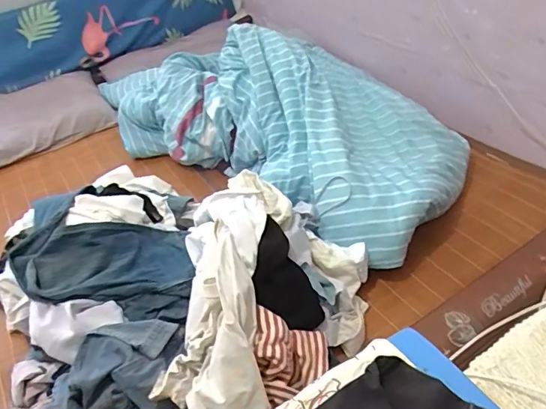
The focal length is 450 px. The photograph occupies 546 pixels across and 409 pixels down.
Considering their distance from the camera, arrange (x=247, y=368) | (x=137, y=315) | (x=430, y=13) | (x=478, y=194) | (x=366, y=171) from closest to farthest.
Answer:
(x=247, y=368) → (x=137, y=315) → (x=366, y=171) → (x=478, y=194) → (x=430, y=13)

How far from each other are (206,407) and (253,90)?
2.994 ft

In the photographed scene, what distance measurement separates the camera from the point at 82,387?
32.05 inches

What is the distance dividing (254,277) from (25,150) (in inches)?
50.46

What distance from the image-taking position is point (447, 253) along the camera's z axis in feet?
3.628

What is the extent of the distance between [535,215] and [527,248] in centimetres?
13.3

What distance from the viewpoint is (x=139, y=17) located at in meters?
2.160

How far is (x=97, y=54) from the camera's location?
6.924 ft

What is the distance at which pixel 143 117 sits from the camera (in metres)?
1.631

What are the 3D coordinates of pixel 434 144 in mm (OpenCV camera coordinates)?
(436, -163, 1216)

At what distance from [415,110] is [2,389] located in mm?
1277

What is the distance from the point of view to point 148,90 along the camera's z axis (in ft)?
5.547

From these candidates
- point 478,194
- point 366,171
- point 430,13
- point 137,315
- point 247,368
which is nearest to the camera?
point 247,368

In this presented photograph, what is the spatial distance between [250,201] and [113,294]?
14.07 inches

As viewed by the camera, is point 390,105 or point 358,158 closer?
point 358,158

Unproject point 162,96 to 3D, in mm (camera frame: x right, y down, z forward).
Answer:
(-371, -364, 1512)

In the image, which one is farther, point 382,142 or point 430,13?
point 430,13

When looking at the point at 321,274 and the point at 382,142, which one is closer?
the point at 321,274

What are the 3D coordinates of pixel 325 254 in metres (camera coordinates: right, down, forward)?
(0.118, 0.113, 1.023)

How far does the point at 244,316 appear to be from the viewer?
2.673ft

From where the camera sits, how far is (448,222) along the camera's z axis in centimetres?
117.3

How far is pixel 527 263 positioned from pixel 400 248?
1.011 feet

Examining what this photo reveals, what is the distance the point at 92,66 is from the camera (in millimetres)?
2141
